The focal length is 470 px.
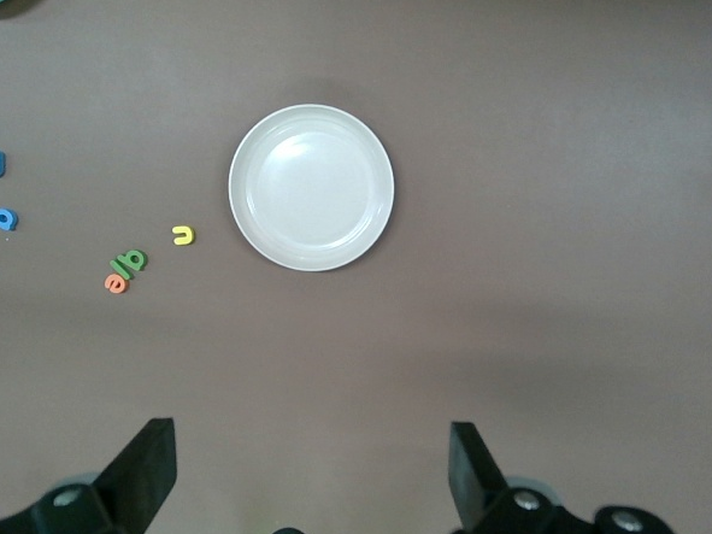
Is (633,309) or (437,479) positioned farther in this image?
(437,479)

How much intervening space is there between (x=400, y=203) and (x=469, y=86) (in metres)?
0.161

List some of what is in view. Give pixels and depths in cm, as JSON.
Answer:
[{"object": "beige plate", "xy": [312, 187], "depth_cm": 57.7}]

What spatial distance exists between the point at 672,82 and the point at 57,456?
951 millimetres

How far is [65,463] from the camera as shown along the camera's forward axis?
2.159 ft

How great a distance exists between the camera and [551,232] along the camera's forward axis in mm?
592

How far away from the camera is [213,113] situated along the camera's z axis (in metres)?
0.565

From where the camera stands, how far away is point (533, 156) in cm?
57.4

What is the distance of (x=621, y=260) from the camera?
0.598 m

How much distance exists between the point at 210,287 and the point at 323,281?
149 millimetres

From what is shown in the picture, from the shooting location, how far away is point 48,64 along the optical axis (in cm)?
55.6

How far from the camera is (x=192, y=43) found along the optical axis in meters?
0.550

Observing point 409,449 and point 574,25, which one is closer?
point 574,25

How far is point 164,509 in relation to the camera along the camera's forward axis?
2.202ft

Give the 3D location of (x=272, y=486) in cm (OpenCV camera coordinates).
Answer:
(-11.9, 31.2, 66.1)

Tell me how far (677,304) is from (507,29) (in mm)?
411

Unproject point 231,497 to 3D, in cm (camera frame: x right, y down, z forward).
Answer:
(-17.9, 33.1, 66.6)

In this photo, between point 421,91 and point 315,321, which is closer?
point 421,91
